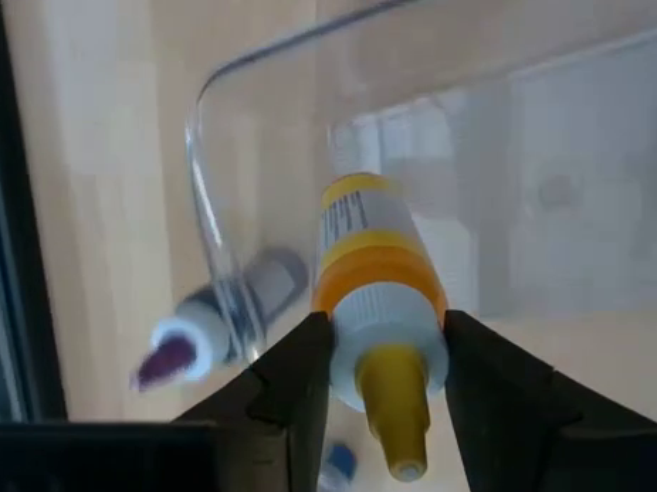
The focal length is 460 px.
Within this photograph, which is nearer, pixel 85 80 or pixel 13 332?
pixel 85 80

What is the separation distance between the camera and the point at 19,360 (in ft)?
1.066

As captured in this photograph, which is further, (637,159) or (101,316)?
(101,316)

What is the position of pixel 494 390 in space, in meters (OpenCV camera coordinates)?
(0.027, 0.023, 0.072)

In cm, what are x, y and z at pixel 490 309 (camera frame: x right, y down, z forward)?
(8.4, 3.3, 23.3)

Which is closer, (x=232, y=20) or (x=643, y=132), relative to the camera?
(x=643, y=132)

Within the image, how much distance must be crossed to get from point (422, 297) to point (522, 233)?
0.138m

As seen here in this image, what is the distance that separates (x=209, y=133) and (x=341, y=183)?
12.3cm

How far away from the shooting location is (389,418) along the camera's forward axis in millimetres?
86

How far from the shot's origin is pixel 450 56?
0.213 m

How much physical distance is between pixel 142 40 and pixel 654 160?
10.49 inches

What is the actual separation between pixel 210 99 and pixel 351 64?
0.265ft

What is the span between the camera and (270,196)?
0.256m

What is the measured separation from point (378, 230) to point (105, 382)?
27.6 centimetres

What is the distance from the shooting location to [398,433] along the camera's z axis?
0.274 feet

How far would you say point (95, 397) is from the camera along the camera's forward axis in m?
0.328

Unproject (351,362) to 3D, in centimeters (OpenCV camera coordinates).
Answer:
(0.5, 2.5, 9.9)

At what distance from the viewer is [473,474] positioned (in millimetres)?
83

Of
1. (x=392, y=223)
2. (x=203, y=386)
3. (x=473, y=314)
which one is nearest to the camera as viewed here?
(x=392, y=223)

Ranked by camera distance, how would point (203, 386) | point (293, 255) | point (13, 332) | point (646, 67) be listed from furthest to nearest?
point (13, 332), point (203, 386), point (293, 255), point (646, 67)

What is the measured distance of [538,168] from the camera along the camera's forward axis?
212 mm

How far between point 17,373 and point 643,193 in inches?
15.69

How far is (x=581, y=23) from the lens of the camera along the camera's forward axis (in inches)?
7.68
